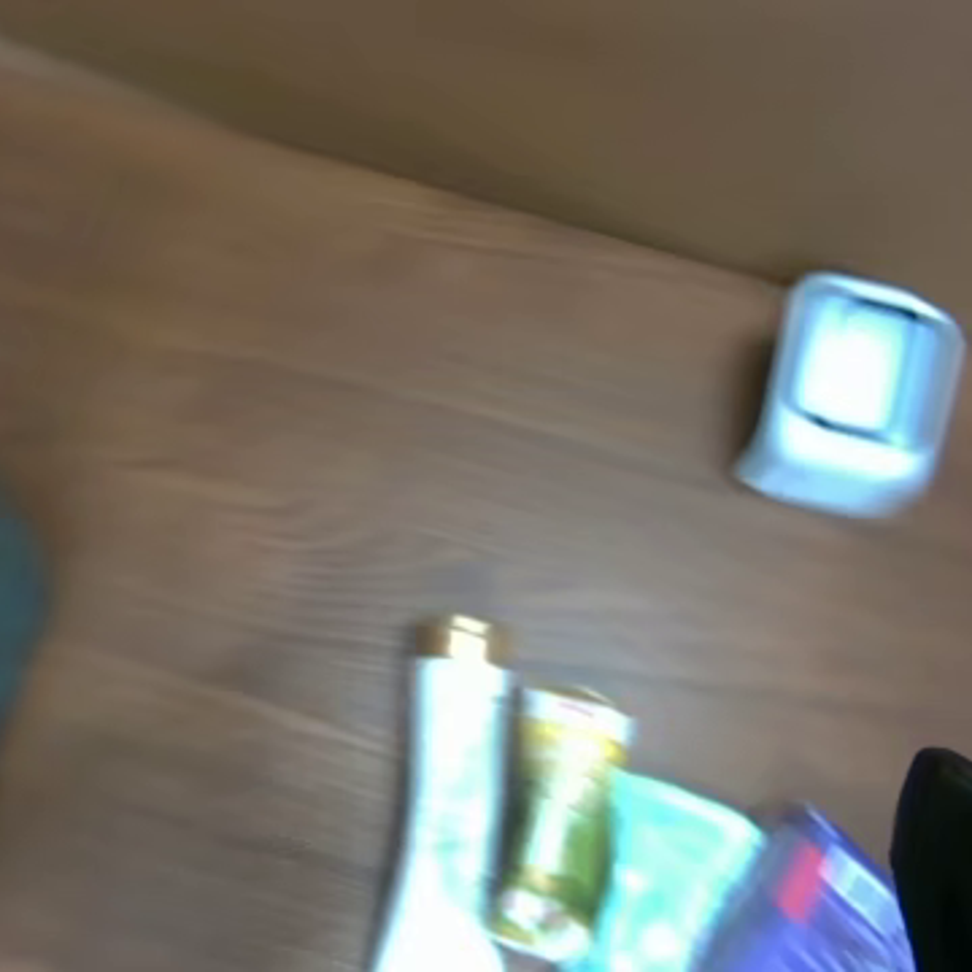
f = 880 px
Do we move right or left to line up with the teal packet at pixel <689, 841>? Right
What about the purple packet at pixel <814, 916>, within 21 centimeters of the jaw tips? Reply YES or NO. NO
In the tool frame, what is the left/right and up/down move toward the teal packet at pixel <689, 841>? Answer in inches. Right 5.9 inches and down 12.3 inches
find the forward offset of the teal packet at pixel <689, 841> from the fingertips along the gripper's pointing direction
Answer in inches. 10.9 inches
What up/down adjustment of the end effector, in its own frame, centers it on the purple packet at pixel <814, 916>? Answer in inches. Down 12.7 inches
